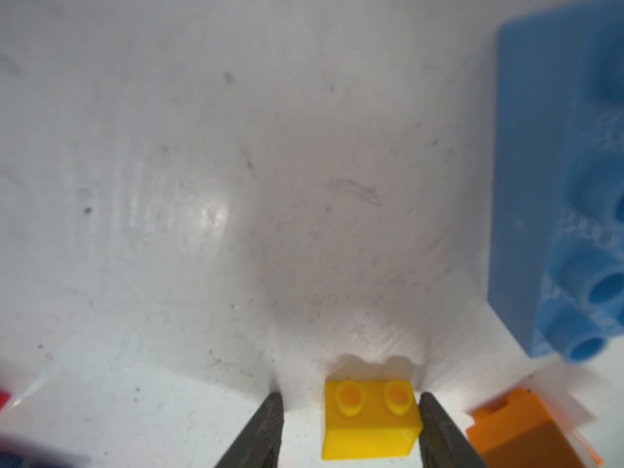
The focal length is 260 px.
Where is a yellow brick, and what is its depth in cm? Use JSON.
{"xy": [380, 433], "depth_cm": 8.5}
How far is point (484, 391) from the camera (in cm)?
10.2
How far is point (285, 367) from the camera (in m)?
0.08
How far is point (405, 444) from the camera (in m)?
0.09
